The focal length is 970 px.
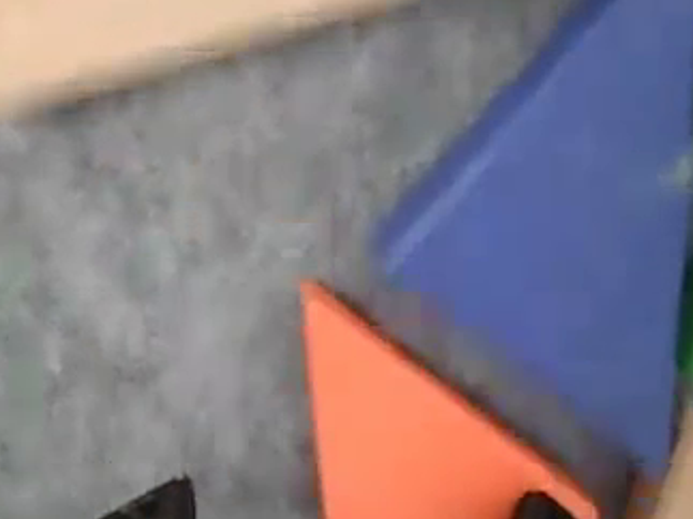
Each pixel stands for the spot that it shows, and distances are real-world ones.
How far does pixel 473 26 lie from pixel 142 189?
1.58 inches

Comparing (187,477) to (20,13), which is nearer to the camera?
(20,13)

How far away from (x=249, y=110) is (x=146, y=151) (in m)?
0.01

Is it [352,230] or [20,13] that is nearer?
[20,13]

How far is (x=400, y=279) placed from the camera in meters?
0.11

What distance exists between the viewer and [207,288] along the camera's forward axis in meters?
0.12

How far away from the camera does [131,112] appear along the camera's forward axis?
10.7 cm

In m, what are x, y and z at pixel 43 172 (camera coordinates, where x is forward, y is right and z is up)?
(0.107, -0.034, 0.010)

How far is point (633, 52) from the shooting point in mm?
106

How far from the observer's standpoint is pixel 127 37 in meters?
0.10

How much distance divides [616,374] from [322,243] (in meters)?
0.04

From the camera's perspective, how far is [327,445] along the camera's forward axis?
11.6cm

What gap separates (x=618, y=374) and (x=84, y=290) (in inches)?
2.53

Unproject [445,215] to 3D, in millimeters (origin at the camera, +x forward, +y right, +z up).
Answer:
(109, 11, 5)

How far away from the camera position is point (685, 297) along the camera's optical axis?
12.2 cm

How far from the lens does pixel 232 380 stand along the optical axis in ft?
0.39

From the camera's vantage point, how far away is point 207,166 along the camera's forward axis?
110 millimetres

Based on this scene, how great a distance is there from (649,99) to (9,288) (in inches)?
2.88

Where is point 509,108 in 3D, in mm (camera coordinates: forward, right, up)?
(108, 17, 16)
